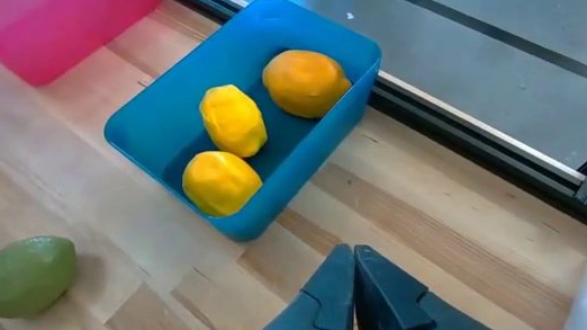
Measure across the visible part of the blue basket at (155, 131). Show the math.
True span ≈ 18.9 cm
Edge pixels: (172, 192), (321, 18)
Span in the image = √((321 - 172)² + (192 - 18)²) = 229 px
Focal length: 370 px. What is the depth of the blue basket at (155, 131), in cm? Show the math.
Depth = focal length · true span / span in the image = 370 · 18.9 / 229 = 30.5 cm
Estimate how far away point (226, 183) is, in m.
0.252
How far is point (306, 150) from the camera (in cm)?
25.6
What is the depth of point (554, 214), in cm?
28.6
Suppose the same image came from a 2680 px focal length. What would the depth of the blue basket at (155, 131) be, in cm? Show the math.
Depth = focal length · true span / span in the image = 2680 · 18.9 / 229 = 221.2 cm
